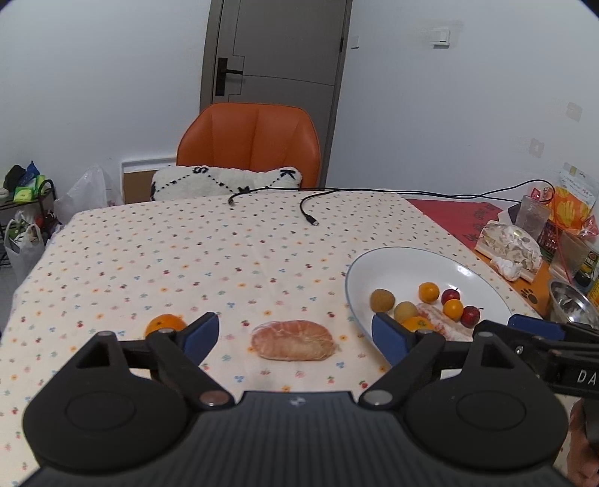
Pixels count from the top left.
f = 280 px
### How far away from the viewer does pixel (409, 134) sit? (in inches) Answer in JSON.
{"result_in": 45.7}

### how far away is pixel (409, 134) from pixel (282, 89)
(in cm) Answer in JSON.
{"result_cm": 84.6}

